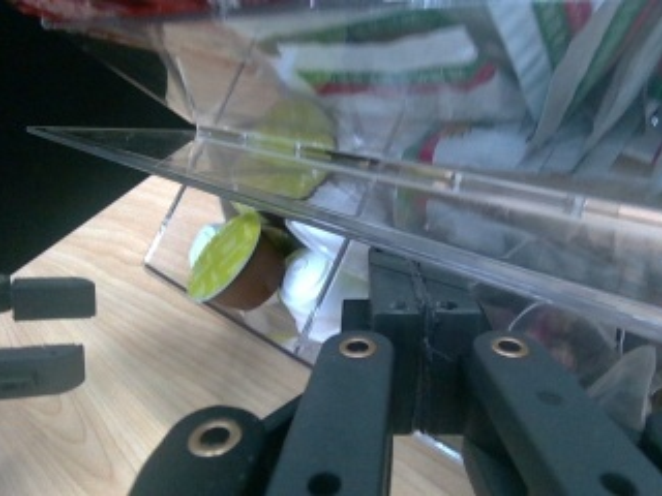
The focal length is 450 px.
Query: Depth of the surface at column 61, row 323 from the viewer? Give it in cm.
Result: about 39.2 centimetres
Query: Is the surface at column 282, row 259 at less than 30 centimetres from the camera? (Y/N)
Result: Y
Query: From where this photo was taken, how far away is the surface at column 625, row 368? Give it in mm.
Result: about 129 millimetres
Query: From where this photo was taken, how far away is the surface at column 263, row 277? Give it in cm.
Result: about 22.5 centimetres
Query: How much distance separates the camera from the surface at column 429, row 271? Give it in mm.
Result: about 96 millimetres
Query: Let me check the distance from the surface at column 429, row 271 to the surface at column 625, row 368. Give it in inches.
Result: about 3.2 inches
